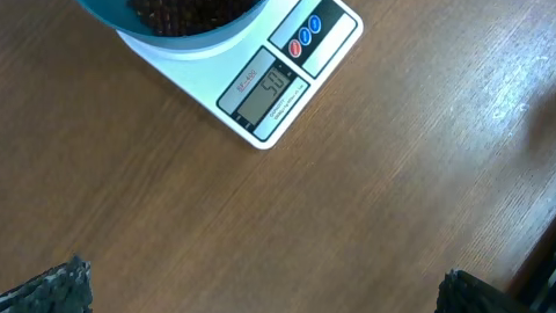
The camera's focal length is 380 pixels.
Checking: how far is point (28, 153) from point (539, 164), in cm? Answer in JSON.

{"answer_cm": 47.4}

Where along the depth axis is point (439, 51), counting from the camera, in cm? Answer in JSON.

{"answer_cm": 36.1}

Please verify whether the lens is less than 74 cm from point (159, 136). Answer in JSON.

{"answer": true}

